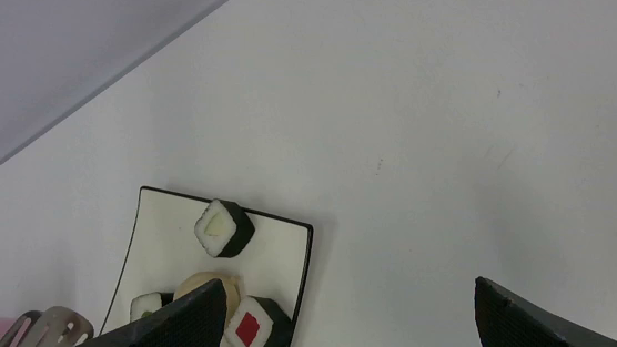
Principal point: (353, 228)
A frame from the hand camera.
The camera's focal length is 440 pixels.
How many cm is the sushi roll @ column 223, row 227 from the camera along each axis? The axes are x forward, y left, z up; give signed x, y, z.
Answer: (36.6, 10.9, 0.1)
